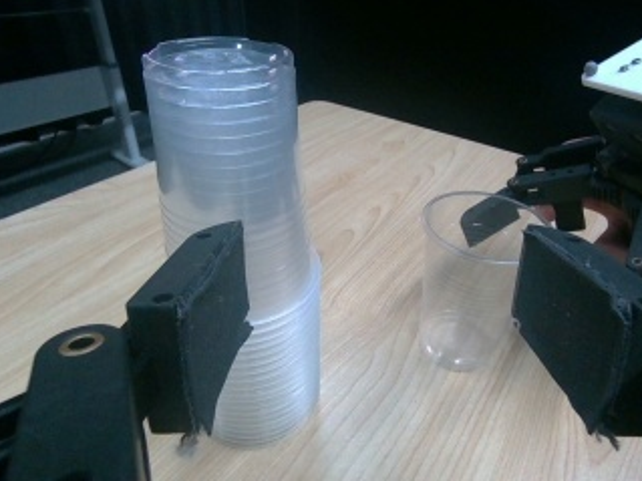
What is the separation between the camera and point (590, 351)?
7.1 centimetres

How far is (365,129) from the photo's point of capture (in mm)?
594

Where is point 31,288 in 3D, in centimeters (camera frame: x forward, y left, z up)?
(32.4, 20.9, -3.5)

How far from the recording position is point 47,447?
0.168 feet

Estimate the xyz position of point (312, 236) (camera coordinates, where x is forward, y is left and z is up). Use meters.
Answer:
(0.384, 0.007, 0.004)

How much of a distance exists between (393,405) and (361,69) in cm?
112.8

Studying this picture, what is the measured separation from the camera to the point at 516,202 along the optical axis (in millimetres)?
256

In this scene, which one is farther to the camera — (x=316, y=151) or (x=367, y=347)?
(x=316, y=151)

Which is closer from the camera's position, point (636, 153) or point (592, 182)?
point (636, 153)

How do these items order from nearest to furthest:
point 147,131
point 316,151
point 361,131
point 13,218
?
1. point 13,218
2. point 316,151
3. point 361,131
4. point 147,131

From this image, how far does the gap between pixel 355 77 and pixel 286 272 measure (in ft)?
3.856

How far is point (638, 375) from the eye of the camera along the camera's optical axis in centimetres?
6.6

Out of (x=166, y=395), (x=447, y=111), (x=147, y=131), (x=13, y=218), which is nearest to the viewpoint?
(x=166, y=395)

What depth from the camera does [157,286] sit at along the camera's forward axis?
0.252 ft

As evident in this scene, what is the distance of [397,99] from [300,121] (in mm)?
605

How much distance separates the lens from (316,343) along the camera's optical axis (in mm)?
216

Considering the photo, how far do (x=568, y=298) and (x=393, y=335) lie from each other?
21.9cm

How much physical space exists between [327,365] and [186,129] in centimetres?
17.7

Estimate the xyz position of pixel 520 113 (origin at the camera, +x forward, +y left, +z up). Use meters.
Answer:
(0.869, -0.407, 0.259)

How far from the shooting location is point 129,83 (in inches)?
81.59

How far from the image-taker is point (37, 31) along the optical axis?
1428 mm

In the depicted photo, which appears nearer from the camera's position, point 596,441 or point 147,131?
point 596,441

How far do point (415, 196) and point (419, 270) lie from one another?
0.122 metres
